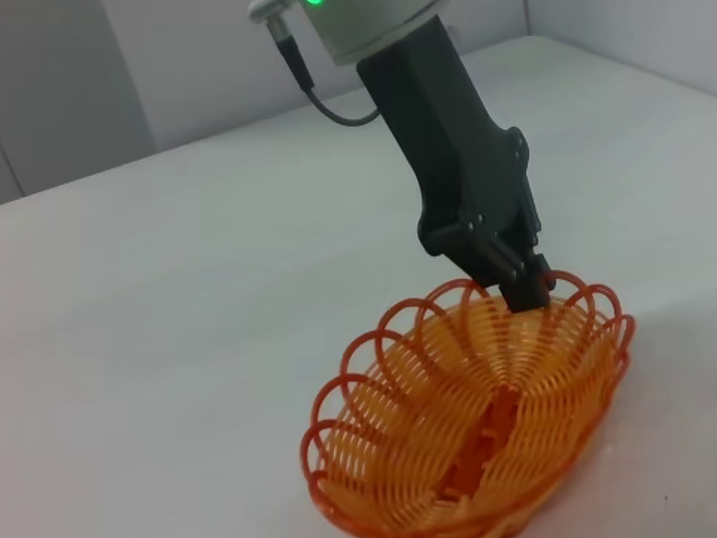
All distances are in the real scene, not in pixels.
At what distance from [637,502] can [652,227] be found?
0.230 meters

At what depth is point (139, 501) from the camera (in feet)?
1.420

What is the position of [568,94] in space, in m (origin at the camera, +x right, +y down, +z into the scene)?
(0.179, -0.148, 0.766)

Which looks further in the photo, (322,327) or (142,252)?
(142,252)

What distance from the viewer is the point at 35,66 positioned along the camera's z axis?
3.317 feet

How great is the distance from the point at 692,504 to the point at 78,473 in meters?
0.296

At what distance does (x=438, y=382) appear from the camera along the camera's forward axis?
1.392 feet

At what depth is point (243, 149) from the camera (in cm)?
83.8

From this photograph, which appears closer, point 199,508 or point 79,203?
point 199,508

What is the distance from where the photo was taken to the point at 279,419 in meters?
0.462

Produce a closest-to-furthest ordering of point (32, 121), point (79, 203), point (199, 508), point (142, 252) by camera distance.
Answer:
1. point (199, 508)
2. point (142, 252)
3. point (79, 203)
4. point (32, 121)

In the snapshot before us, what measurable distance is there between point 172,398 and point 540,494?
0.763ft

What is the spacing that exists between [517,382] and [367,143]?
0.402m

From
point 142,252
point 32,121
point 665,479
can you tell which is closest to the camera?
point 665,479

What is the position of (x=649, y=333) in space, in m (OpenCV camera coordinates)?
(0.146, 0.032, 0.449)

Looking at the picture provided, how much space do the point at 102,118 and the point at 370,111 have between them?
34.6 centimetres

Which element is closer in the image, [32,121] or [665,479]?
[665,479]

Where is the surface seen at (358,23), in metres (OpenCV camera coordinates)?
(0.000, -0.097, 0.361)

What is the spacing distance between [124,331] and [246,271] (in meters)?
0.089

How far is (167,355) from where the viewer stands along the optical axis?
1.788ft

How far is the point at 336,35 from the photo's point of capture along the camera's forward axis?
369 millimetres

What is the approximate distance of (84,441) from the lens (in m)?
0.488

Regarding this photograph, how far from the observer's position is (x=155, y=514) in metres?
0.421
